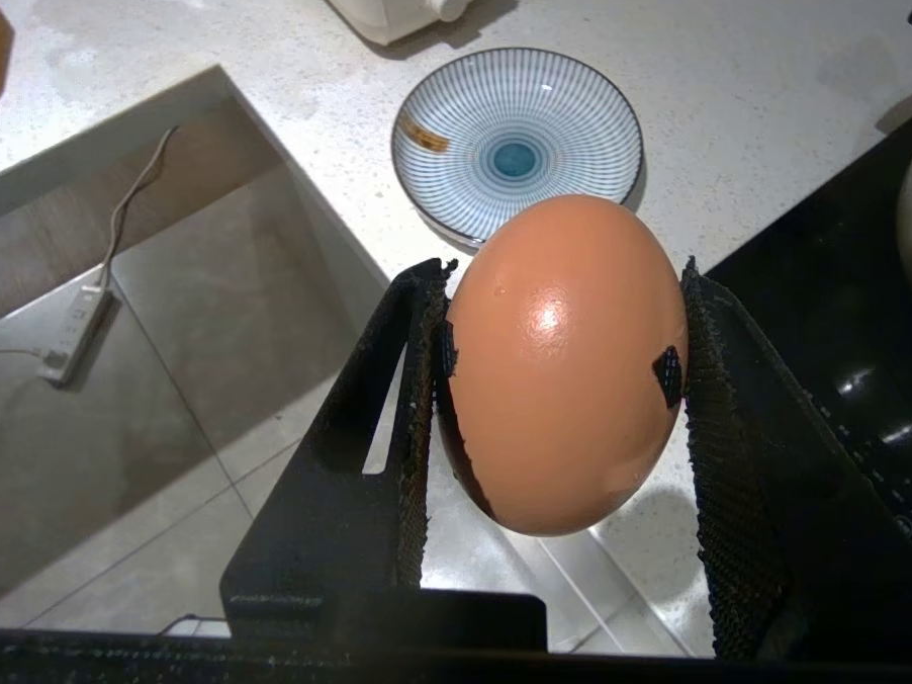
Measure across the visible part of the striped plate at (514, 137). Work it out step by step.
Real size ~ 17.7 cm
Edges: (397, 173), (627, 103)
Apparent size = sqrt((627 - 397)**2 + (173 - 103)**2) = 240 px
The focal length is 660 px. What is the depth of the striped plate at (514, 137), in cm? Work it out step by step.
Distance from the camera = focal length * real size / apparent size = 660 * 17.7 / 240 = 48.7 cm
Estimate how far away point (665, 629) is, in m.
0.372
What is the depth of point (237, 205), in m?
1.496
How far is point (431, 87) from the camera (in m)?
0.500
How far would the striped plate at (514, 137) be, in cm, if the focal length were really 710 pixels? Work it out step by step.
Distance from the camera = focal length * real size / apparent size = 710 * 17.7 / 240 = 52.4 cm
